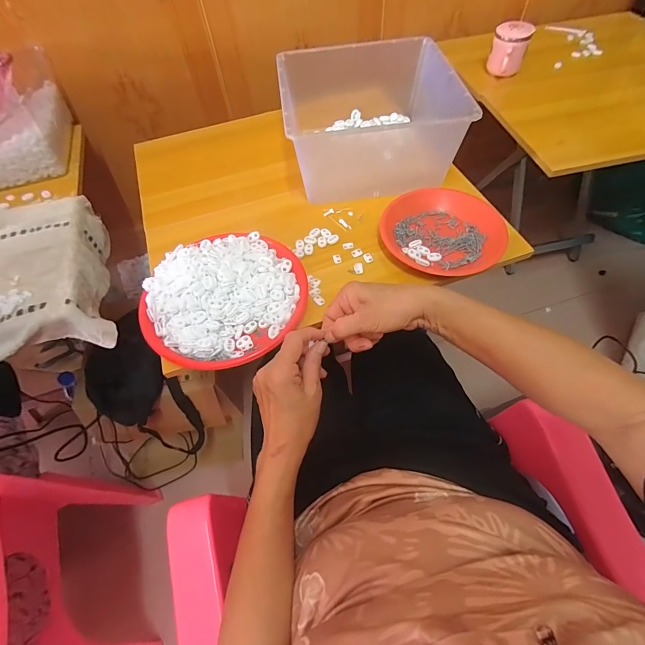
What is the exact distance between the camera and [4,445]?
55.9cm

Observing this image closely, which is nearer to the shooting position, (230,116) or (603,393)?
(603,393)

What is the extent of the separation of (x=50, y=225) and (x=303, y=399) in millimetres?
600

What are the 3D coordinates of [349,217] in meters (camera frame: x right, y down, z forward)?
(0.048, -0.187, 0.626)

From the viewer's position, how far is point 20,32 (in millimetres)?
705

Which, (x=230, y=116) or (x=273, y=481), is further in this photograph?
(x=230, y=116)

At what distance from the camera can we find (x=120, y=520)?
0.825 metres

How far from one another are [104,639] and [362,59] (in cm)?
126.6

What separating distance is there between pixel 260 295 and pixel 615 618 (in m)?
0.458

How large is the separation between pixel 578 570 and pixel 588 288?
112.6 centimetres

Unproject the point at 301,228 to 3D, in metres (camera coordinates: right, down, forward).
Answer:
(-0.038, -0.168, 0.630)

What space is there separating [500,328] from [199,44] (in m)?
0.917

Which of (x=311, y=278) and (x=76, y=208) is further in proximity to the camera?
(x=76, y=208)

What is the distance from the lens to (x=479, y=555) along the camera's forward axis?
0.283m

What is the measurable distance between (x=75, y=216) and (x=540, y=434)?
2.684ft

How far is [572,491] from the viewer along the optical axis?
38.9 centimetres

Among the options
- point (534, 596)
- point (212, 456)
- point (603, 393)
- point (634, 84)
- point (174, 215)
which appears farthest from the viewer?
point (634, 84)

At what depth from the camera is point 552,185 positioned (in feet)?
3.529

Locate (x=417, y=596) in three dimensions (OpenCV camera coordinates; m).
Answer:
(0.068, 0.196, 0.254)

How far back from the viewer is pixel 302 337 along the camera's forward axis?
371 mm

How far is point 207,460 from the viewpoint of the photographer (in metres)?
0.892

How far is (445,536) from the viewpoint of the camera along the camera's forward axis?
29.7cm

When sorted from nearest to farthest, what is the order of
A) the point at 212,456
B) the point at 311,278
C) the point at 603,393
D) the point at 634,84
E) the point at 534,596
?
the point at 534,596
the point at 603,393
the point at 311,278
the point at 212,456
the point at 634,84
